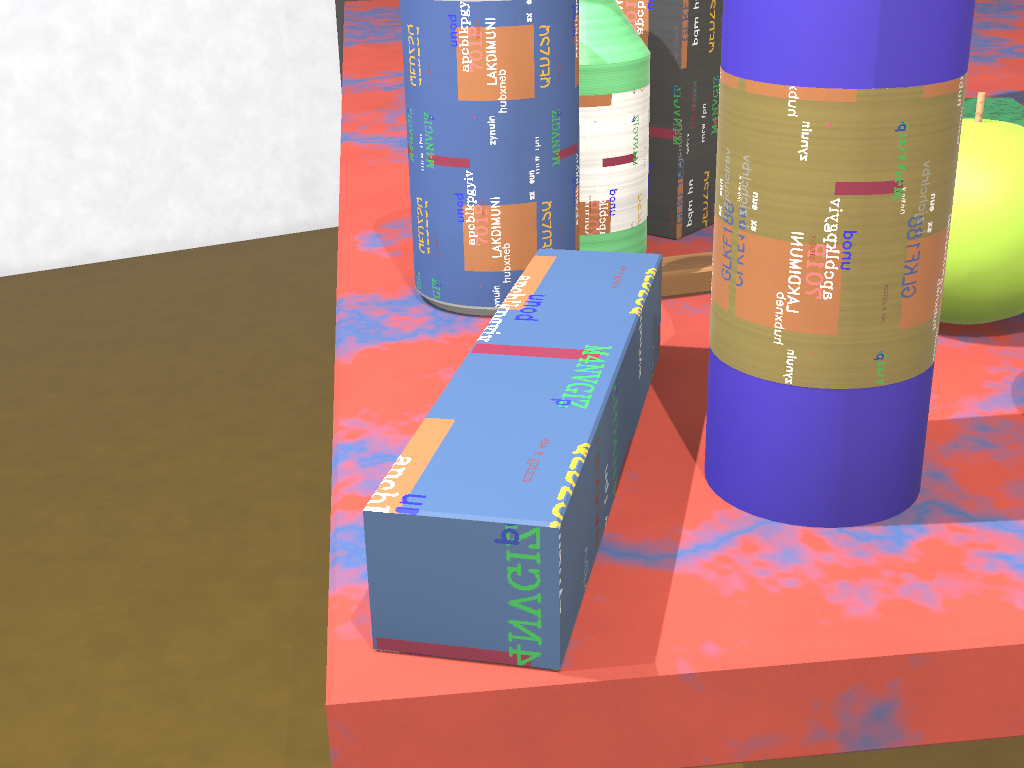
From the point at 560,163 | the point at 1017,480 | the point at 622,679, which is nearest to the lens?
the point at 622,679

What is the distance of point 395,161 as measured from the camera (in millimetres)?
738

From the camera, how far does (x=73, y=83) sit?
352.0cm

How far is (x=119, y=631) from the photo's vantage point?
198.5cm

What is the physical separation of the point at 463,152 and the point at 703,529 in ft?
0.62

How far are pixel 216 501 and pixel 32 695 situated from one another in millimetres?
588

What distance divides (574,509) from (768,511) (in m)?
0.08

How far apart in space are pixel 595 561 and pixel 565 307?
0.311ft

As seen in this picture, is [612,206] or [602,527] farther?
[612,206]

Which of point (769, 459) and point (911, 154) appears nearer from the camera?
point (911, 154)

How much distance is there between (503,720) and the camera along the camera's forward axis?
0.29 metres

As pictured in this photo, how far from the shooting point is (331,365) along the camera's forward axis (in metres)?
2.96

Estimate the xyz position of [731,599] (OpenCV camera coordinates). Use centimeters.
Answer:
(5.3, 5.2, 31.4)

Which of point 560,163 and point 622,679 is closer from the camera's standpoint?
point 622,679

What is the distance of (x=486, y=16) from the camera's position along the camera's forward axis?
0.45 metres

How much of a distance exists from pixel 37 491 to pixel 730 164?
2304 millimetres

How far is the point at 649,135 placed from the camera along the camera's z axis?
1.891ft

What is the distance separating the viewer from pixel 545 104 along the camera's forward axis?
1.547 feet

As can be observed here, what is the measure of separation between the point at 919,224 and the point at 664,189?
0.27m

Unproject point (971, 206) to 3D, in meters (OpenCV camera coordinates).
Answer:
(0.154, -0.060, 0.439)

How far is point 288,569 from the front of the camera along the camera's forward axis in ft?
7.03

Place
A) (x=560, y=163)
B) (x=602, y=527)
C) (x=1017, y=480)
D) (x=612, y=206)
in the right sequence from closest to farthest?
(x=602, y=527), (x=1017, y=480), (x=560, y=163), (x=612, y=206)

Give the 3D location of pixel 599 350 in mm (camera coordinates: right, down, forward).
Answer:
(24, -9, 364)
